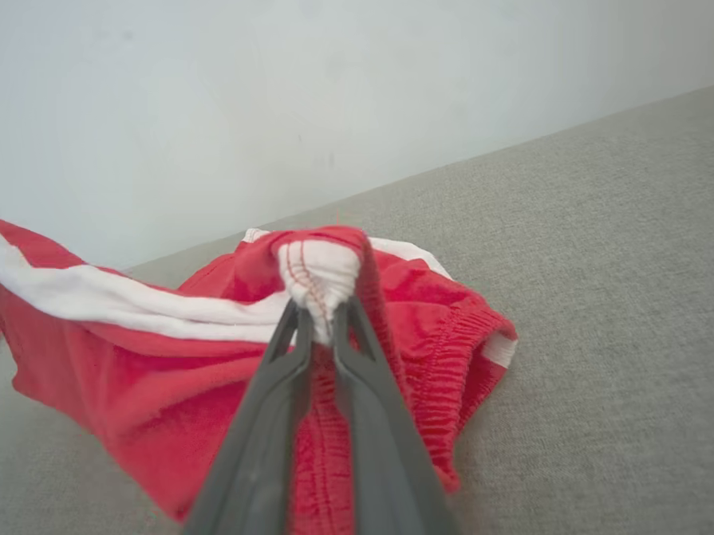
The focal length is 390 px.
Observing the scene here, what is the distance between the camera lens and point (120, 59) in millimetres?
524

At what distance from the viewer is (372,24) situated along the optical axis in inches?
18.95

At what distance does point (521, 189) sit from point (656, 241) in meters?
0.106

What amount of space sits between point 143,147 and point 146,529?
55.7 centimetres

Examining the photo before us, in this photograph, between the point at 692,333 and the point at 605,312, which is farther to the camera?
the point at 605,312

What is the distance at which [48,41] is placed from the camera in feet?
1.697

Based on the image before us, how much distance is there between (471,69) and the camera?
49.8 centimetres

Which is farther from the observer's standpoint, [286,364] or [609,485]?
[609,485]

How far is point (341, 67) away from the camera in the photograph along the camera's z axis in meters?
0.509

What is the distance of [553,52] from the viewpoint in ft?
1.572

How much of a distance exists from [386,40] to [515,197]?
30.5 centimetres

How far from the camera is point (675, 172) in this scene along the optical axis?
0.855 feet

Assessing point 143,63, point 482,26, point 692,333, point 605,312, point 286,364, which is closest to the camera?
point 286,364

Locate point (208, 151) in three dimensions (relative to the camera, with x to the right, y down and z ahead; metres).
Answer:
(-0.220, -0.172, 0.583)

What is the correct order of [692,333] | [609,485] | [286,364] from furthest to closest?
[692,333]
[609,485]
[286,364]

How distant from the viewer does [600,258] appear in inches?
8.64

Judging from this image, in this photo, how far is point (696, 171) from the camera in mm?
254

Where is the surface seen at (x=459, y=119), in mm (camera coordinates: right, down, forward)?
(135, -193, 530)

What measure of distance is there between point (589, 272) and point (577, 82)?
1.267 ft

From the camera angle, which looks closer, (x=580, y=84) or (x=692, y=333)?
(x=692, y=333)

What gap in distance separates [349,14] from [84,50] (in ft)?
1.190

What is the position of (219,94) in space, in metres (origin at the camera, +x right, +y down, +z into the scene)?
(-0.187, -0.236, 0.538)

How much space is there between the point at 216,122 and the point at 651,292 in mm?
547
